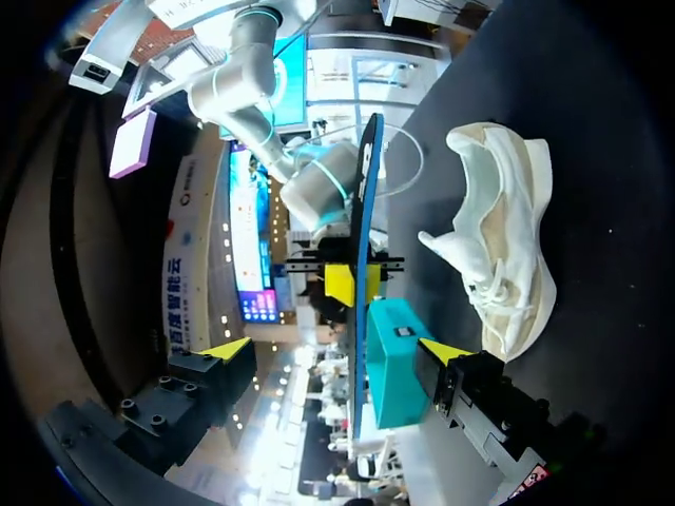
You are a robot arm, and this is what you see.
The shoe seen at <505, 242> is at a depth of 6.3 inches.
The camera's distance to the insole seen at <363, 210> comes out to 5.1 inches.
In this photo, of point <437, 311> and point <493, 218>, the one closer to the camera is point <493, 218>.
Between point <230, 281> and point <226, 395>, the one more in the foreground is point <226, 395>.
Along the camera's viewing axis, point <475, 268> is 6.8 inches out.
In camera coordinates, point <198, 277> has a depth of 190.3 inches.
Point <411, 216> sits 27.2 inches from the camera.
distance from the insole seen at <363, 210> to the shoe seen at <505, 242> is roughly 5.6 inches
